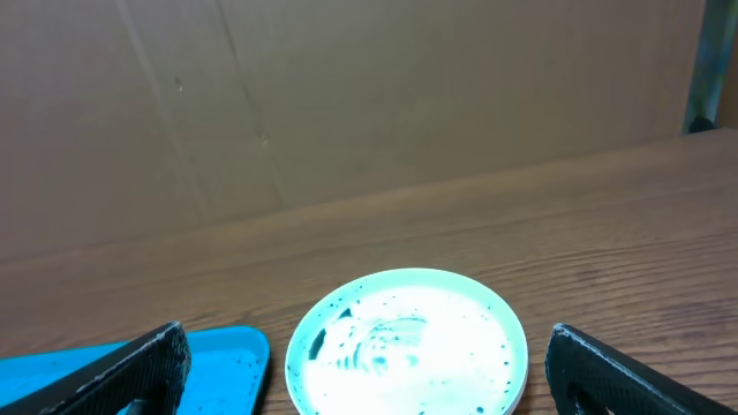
What's the range from the camera to point (533,181), in m?
=> 0.556 meters
Estimate depth: point (737,152). I need it in m.
=> 0.505 meters
What's the depth of point (90,142) in this frame, in m?
=> 0.600 meters
Note to self: check how much farther point (187,293) is from the camera than point (293,366). I need it in m.
=> 0.178 meters
What's the z-distance of point (55,73) from the camera, in m?
=> 0.553 meters
Tell me the distance between the camera and point (542,175). I need it in m.
=> 0.565 meters
What's the straight distance from point (737,152) over to point (90,142), in m?
=> 0.957 meters
Can you estimate how far point (542,175) is from point (55,73), in m?
=> 0.746 meters
